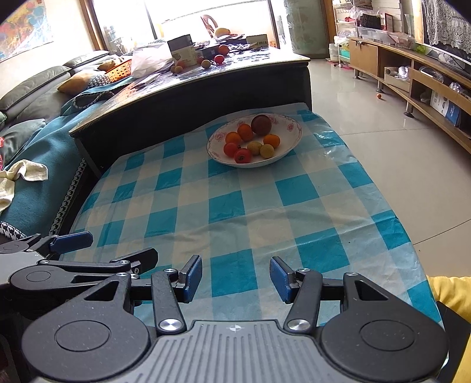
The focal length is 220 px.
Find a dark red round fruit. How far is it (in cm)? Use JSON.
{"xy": [261, 124], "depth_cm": 41.2}
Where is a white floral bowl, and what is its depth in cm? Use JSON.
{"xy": [290, 122], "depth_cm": 40.5}
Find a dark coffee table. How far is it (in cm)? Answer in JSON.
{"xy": [191, 85], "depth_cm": 42.2}
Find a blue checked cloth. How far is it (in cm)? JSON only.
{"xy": [250, 206], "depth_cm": 32.5}
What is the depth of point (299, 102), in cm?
47.0
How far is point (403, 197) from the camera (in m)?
0.573
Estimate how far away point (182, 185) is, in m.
0.401
